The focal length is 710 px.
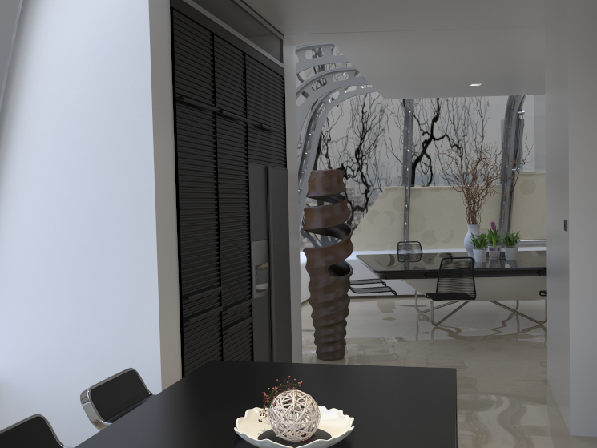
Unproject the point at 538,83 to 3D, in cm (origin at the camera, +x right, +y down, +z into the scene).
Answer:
(292, -171, 883)

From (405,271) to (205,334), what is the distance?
4064mm

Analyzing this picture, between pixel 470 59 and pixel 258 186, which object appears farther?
pixel 470 59

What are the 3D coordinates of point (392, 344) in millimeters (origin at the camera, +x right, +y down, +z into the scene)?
(992, 1275, 7544)

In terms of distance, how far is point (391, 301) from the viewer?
10776 millimetres

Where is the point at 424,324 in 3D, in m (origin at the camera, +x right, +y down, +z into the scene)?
(1.53, 1.23, 8.69)

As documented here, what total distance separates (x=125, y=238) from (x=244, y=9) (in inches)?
82.6

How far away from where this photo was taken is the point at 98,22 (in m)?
3.54

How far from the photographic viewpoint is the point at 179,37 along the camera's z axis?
3.83 meters

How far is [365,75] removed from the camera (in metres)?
7.90

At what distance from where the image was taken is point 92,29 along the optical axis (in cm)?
355

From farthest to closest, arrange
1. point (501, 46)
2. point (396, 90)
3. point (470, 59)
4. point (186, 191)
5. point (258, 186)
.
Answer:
point (396, 90) → point (470, 59) → point (501, 46) → point (258, 186) → point (186, 191)

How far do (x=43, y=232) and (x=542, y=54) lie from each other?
532 centimetres

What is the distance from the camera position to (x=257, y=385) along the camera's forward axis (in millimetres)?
2537

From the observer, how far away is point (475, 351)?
7.11m

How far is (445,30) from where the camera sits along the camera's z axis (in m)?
5.91

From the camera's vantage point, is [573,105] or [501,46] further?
[501,46]

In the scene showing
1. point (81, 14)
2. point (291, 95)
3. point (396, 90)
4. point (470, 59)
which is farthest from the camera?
point (396, 90)

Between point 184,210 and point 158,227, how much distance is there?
1.14 ft

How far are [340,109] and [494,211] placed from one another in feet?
9.73

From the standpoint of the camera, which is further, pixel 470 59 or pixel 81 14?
pixel 470 59

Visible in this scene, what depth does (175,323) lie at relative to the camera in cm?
370

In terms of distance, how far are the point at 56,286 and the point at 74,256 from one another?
0.63 feet
